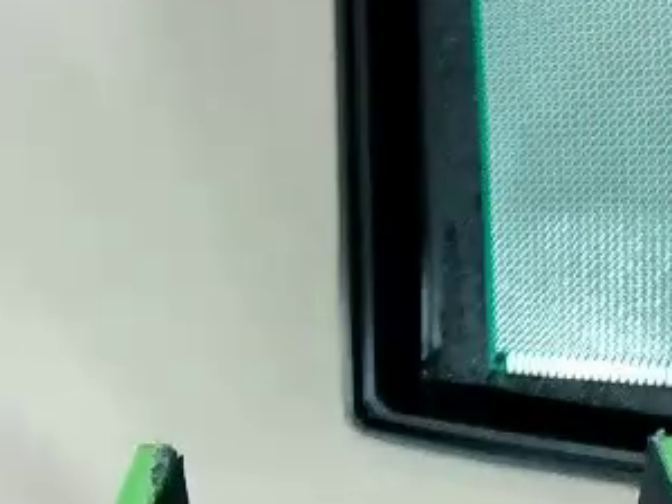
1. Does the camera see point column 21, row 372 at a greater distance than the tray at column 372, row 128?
Yes.
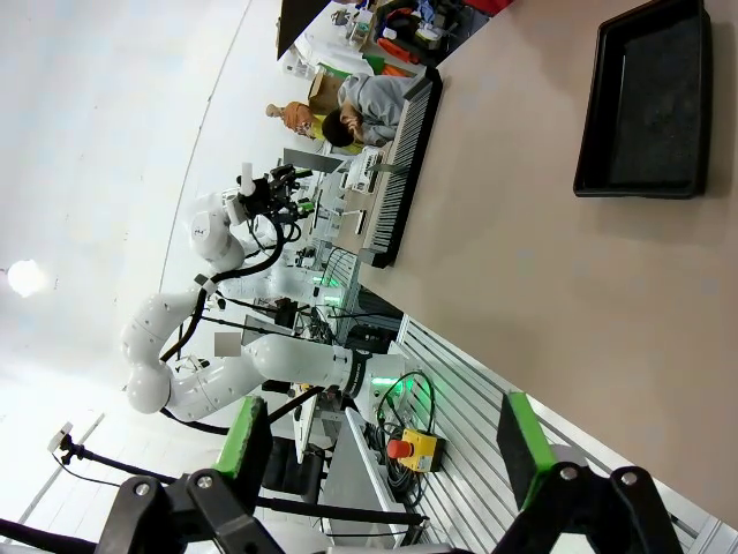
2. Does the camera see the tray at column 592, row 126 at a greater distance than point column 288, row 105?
No.
